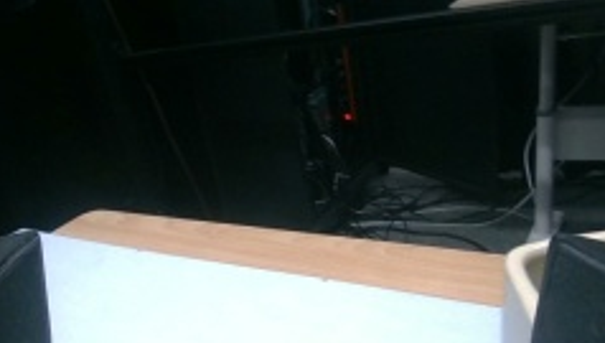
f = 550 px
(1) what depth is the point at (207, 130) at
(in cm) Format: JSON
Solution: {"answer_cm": 144.3}
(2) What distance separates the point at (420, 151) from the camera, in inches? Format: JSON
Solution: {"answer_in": 74.1}
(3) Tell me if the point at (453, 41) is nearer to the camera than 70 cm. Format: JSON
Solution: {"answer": false}
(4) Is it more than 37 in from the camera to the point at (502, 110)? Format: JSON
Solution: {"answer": true}
